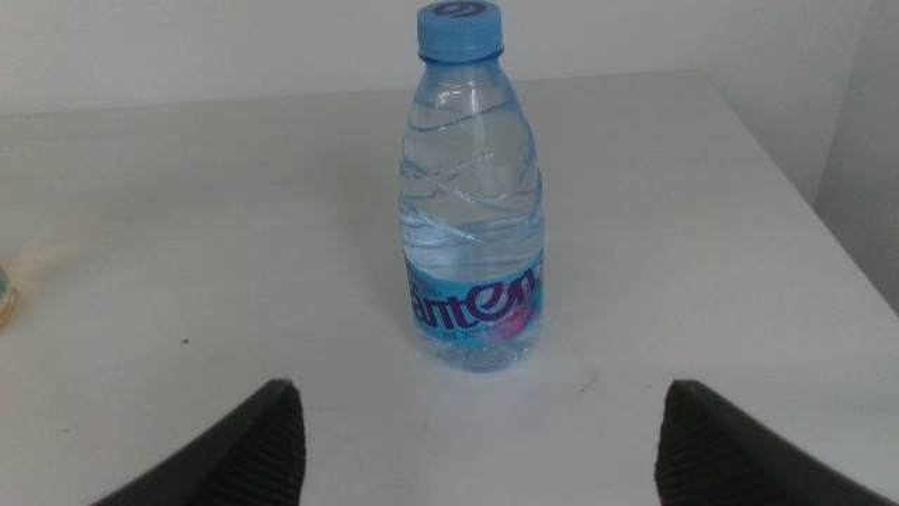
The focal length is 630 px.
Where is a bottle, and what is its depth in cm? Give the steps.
Location: (469, 170)
Edges: (401, 186), (541, 186)
Span in the image = 541 − 401 = 140 px
Actual span ≈ 6.1 cm
Distance from the camera = focal length × actual span ÷ span in the image = 630 × 6.1 ÷ 140 = 27.4 cm
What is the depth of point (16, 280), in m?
0.41
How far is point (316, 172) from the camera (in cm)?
50.4
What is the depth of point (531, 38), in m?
0.59
